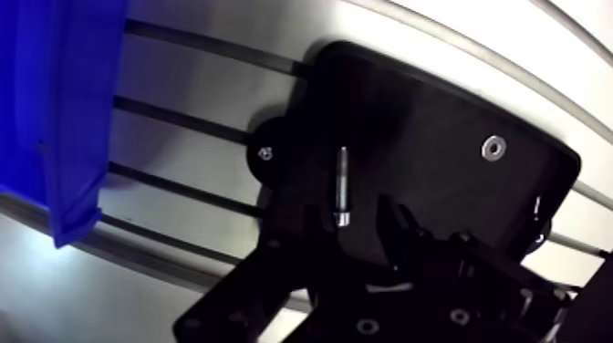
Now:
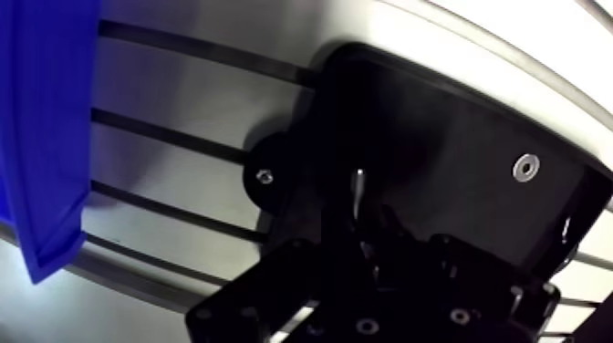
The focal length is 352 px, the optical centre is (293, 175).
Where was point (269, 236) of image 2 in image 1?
[268, 211]
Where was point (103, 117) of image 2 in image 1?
[125, 104]
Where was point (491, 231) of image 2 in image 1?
[466, 207]
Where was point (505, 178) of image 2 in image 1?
[475, 158]
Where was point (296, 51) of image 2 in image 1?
[292, 48]
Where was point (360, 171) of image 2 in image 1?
[344, 147]
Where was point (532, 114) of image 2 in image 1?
[496, 101]
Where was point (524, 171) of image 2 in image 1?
[492, 152]
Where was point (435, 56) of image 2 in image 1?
[408, 51]
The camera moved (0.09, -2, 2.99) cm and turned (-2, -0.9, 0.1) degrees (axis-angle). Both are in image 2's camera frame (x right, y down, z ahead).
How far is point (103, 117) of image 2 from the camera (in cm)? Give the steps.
Same point in image 1: (125, 104)
Lens distortion: too large to triangulate
Estimated depth ≈ 17.5 cm
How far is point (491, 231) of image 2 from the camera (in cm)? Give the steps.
Same point in image 1: (466, 207)
Lens distortion: too large to triangulate
Estimated depth ≈ 19.0 cm
